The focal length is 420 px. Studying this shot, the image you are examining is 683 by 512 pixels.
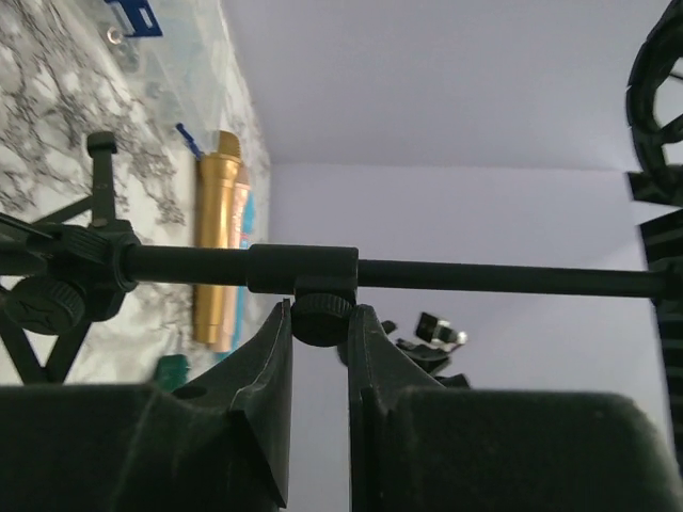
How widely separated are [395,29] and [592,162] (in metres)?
0.710

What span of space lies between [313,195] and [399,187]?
0.224 meters

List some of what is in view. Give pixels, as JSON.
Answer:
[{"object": "small clamp knob", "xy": [324, 319]}]

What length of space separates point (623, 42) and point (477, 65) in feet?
0.706

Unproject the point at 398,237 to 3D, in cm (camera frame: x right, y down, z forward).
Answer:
(13.7, -6.0, 105.5)

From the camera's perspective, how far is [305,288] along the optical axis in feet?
0.442

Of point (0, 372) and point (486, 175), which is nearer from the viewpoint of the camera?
point (0, 372)

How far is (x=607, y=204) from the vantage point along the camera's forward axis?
107.0cm

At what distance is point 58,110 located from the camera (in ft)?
0.737

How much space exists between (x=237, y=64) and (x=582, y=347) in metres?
0.960

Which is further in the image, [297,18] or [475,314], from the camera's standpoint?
[475,314]

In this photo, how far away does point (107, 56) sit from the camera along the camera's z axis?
27.3 cm

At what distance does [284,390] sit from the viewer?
7.4cm

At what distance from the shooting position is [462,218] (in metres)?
1.070

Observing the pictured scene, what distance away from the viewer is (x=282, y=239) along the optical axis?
3.397ft

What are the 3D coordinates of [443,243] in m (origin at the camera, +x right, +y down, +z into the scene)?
(0.250, -0.044, 1.056)

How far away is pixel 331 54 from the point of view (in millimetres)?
676
